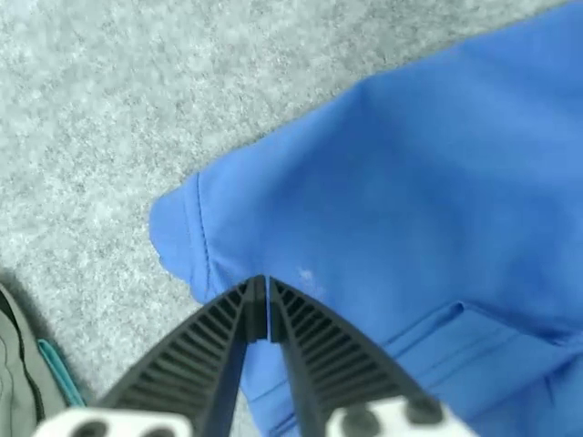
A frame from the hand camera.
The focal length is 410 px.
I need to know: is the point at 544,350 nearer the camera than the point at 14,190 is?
Yes.
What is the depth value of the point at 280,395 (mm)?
188 mm.
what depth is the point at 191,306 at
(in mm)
207 mm.
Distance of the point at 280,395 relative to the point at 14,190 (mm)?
184 mm.
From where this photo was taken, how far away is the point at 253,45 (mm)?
213 mm.
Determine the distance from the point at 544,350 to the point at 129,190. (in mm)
207 mm.
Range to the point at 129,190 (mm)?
219 mm.
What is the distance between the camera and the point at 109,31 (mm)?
230 mm.
